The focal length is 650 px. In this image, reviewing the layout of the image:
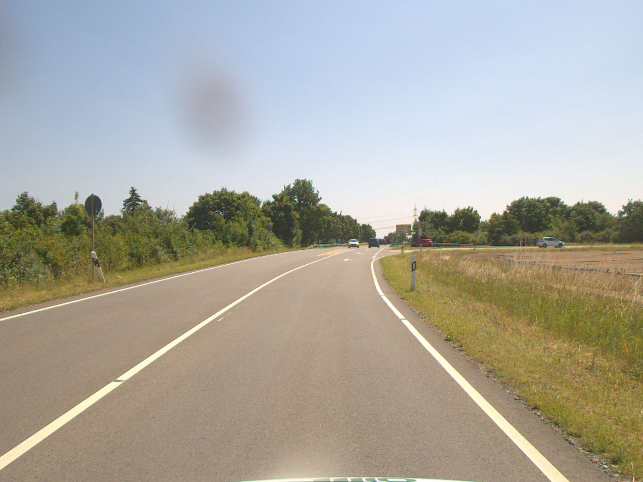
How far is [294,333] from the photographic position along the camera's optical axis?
1051 cm

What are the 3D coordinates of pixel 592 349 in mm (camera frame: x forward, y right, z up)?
(8823, 3710, -1418)

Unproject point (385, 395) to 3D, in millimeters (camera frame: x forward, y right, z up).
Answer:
(6401, 628, -1456)

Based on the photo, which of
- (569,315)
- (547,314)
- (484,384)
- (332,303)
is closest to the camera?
(484,384)

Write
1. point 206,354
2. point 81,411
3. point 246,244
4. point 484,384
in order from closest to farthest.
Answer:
1. point 81,411
2. point 484,384
3. point 206,354
4. point 246,244

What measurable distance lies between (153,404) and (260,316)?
699cm

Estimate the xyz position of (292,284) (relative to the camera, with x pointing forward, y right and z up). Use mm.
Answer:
(21833, -967, -1391)

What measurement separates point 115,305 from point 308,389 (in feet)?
29.5

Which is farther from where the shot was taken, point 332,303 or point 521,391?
point 332,303

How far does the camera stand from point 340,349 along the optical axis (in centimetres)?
898

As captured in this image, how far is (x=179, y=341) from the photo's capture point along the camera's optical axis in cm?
958

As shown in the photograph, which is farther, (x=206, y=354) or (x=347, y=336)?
(x=347, y=336)

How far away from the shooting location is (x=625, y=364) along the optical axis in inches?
326

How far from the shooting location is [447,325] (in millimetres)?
11711

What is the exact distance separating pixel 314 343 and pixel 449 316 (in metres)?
4.66

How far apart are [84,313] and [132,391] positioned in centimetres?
709

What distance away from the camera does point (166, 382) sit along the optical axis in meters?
6.89

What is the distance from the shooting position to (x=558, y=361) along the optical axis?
27.3 feet

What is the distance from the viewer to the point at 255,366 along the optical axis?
7.74 meters

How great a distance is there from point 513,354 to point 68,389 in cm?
584

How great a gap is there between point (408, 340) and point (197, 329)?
3.46 meters

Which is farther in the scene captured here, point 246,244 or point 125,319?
point 246,244

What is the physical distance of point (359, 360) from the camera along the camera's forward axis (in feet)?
27.3
